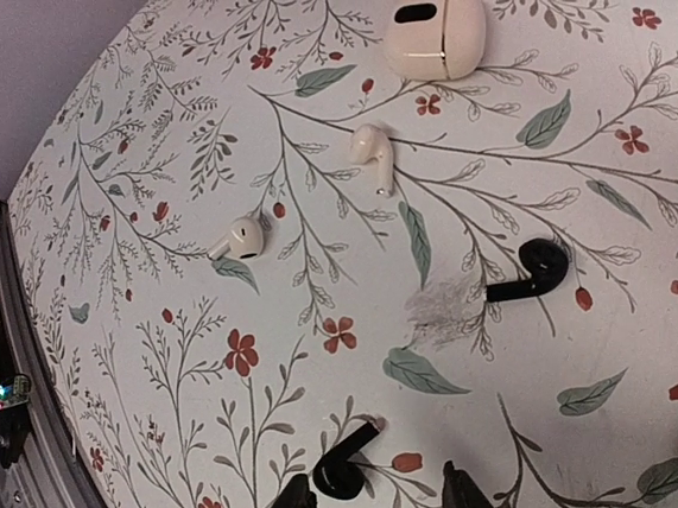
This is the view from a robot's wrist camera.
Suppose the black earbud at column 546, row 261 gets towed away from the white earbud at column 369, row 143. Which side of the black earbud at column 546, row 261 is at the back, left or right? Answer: Left
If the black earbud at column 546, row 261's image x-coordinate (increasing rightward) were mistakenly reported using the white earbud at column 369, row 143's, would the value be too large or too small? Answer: Too small
